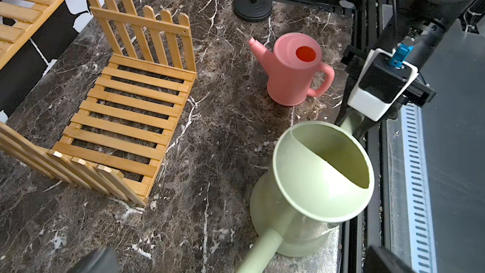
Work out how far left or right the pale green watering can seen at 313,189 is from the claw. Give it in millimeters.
Around 75 millimeters to the right.
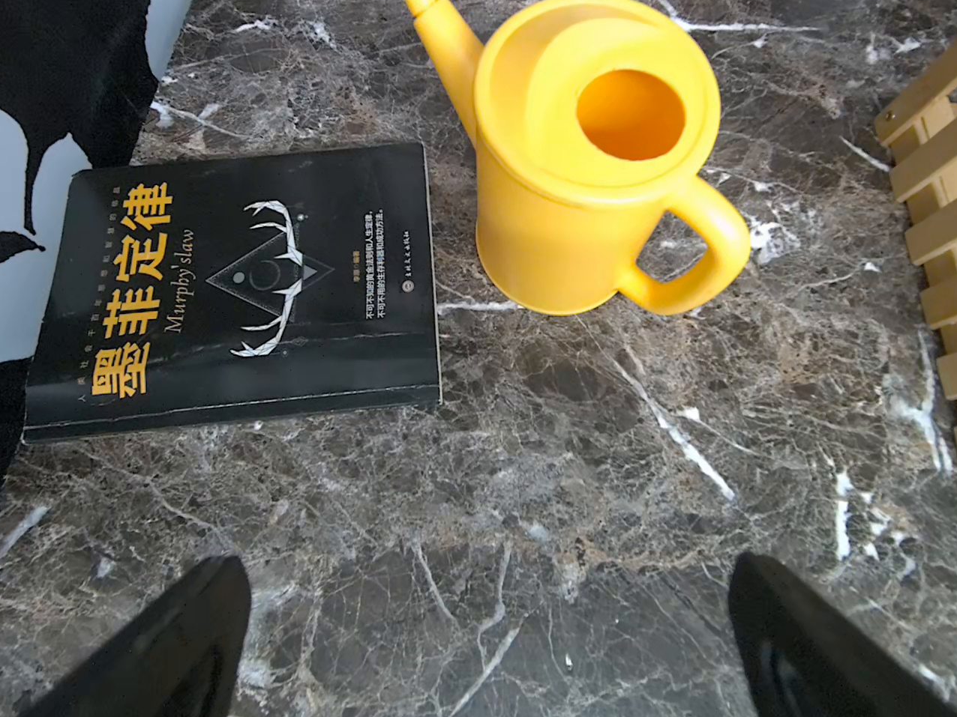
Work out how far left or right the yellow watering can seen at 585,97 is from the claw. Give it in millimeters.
Around 39 millimeters to the right.
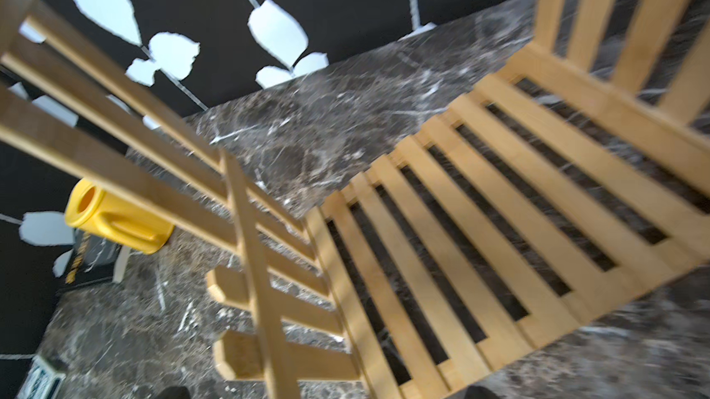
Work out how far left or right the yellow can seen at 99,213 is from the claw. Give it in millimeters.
Around 317 millimeters to the left.
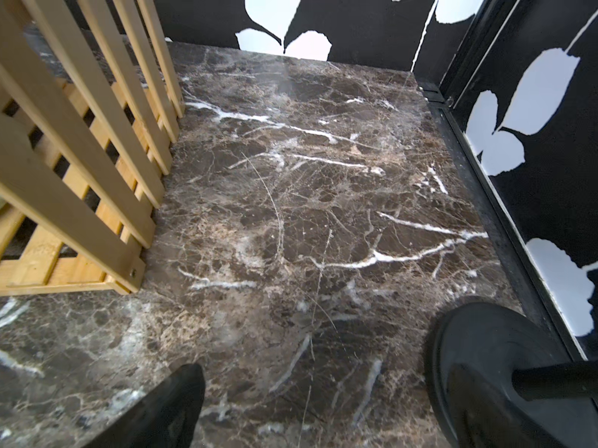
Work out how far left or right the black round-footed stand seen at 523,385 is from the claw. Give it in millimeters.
Around 127 millimeters to the right.
